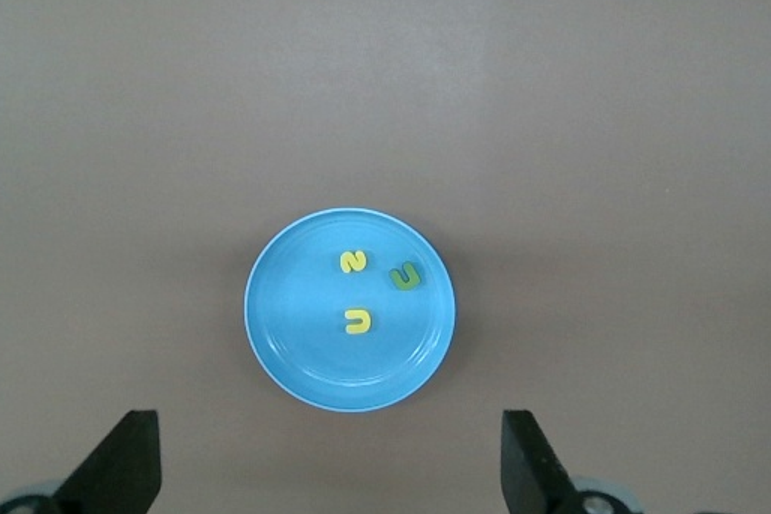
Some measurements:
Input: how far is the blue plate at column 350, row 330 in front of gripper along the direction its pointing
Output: 39.0 centimeters.
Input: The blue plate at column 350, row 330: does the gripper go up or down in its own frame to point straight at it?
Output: Down.
